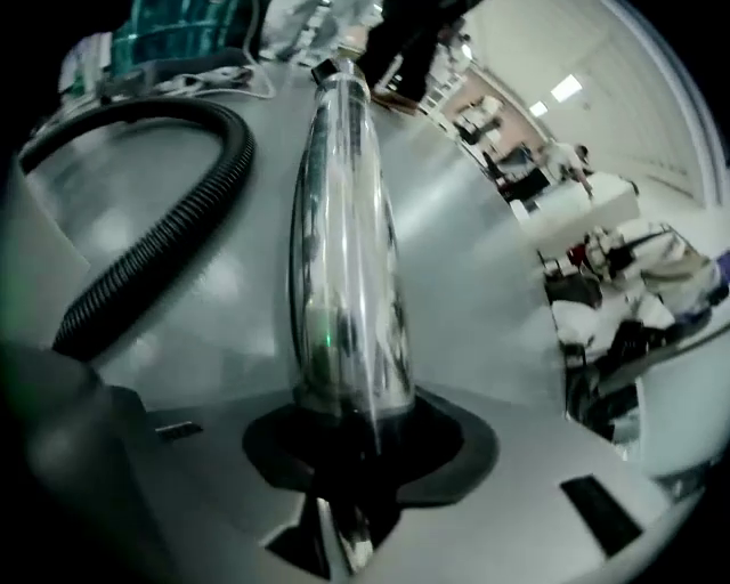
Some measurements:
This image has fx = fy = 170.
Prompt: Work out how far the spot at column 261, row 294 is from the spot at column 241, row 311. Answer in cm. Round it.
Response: 2

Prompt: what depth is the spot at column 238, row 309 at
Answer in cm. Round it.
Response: 11

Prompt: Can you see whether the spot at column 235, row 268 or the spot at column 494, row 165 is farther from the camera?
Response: spot at column 494, row 165

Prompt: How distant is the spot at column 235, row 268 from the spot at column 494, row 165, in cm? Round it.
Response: 408

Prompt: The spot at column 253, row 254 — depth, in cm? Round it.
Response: 13

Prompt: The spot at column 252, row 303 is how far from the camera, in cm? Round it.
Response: 12

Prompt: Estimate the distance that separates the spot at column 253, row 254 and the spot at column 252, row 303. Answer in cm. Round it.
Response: 4

